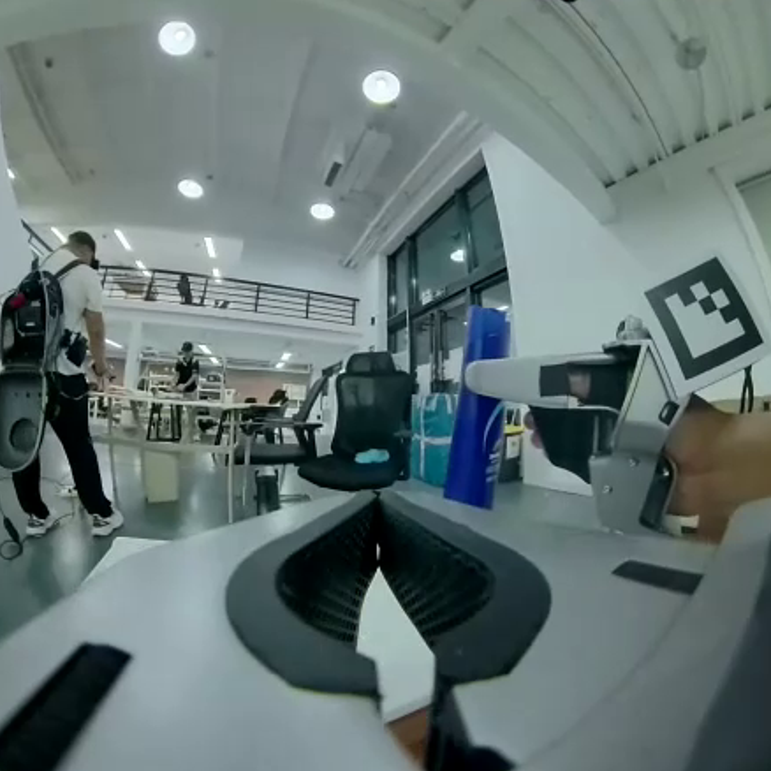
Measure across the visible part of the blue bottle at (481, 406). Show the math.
Actual size ≈ 3.2 cm
Edges: (458, 404), (500, 409)
Apparent size = √((500 - 458)² + (409 - 404)²) = 42 px
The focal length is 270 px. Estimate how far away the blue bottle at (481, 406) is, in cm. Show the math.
Distance from the camera = focal length × actual size / apparent size = 270 × 3.2 / 42 = 20.6 cm
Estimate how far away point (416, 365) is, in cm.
477.0
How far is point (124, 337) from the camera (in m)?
4.418
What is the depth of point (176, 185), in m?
4.229
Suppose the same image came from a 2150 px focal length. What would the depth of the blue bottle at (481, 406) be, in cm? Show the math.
Distance from the camera = focal length × actual size / apparent size = 2150 × 3.2 / 42 = 163.8 cm
